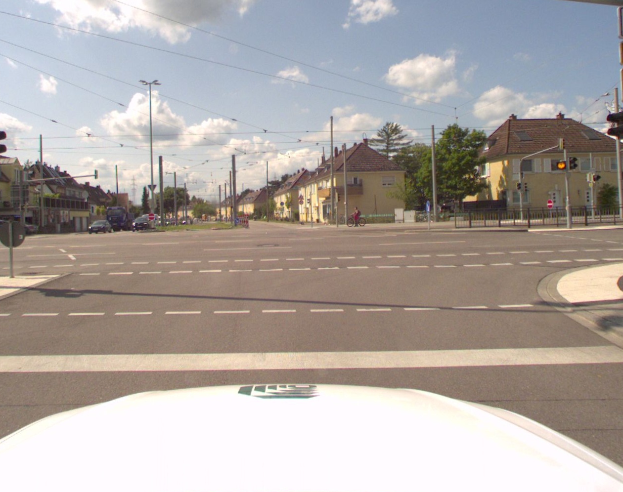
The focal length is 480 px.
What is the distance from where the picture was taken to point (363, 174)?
59.8 metres

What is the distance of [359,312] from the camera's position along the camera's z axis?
23.1 ft

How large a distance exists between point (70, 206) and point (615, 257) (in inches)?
2532

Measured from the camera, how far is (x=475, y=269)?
11.2 m

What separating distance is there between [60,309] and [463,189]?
43695 mm

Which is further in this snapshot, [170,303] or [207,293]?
[207,293]

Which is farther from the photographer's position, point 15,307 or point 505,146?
point 505,146

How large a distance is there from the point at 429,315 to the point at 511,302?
5.52 ft

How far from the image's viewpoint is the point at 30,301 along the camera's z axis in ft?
25.5

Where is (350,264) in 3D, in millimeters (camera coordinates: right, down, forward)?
(915, 430, 12051)

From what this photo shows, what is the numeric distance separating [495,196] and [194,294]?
45.4 m

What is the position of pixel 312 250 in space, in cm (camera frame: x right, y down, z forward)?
(-2, 13, 1506)

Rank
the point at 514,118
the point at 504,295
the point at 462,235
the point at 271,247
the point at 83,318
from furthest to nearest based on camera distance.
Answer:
1. the point at 514,118
2. the point at 462,235
3. the point at 271,247
4. the point at 504,295
5. the point at 83,318

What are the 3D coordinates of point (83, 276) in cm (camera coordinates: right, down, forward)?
(-513, 67, 1044)

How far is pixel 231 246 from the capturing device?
16.9 meters

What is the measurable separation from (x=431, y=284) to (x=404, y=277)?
0.89 m

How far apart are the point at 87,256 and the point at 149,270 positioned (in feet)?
16.1

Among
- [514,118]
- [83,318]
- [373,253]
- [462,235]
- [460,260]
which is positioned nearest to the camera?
[83,318]

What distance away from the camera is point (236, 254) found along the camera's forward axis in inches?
570

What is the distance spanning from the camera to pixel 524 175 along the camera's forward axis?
4623 cm

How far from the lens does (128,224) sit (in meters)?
64.1

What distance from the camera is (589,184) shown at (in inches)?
1859

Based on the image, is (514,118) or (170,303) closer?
(170,303)
